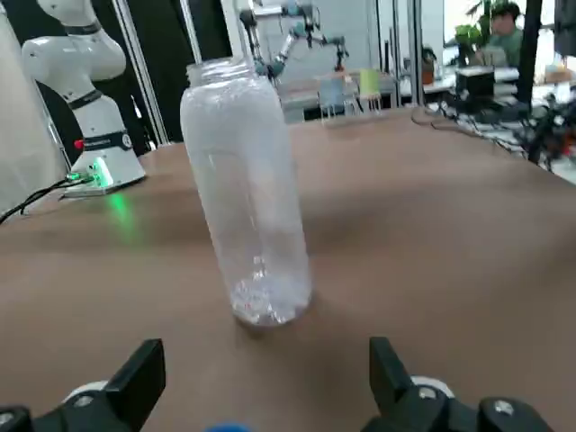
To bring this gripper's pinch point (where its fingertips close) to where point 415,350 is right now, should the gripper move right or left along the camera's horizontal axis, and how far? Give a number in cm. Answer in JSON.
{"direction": "right", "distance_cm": 11.0}

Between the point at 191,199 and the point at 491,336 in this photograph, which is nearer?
the point at 491,336

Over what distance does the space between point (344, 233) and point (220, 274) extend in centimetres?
17.8

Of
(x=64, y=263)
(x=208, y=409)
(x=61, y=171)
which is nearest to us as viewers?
(x=208, y=409)

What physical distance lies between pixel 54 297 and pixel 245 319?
0.985 ft

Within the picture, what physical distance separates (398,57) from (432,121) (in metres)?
1.109

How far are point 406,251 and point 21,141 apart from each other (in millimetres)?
1783

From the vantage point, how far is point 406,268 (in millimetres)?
386

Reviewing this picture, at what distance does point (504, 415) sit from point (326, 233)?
0.414 metres

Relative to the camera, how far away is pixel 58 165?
5.618 feet

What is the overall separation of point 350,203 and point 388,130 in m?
0.596

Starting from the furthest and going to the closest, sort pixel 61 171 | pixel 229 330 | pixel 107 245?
pixel 61 171
pixel 107 245
pixel 229 330

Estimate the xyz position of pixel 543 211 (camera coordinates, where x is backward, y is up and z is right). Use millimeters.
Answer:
(-453, 9, 333)

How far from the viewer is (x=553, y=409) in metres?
0.219

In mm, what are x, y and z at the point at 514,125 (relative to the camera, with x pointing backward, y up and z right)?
(-874, 233, 569)

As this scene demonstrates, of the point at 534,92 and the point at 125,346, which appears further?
the point at 534,92

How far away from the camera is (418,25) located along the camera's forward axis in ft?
4.311

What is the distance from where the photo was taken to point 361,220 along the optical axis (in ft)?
1.707

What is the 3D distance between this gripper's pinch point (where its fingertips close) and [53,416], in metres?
0.082

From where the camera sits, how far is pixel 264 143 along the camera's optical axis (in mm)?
285

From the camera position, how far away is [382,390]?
117mm

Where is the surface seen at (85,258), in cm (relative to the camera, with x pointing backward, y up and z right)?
(-56.2, -6.7, -33.0)

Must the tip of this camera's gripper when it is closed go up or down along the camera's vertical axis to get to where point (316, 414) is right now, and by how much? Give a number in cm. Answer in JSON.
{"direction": "down", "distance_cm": 8.4}

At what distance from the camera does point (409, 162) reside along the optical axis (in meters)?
0.744

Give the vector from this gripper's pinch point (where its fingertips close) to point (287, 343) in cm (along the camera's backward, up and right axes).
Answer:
(-15.6, -5.8, 0.7)

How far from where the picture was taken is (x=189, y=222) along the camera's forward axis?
0.634 metres

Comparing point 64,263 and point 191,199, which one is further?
point 191,199
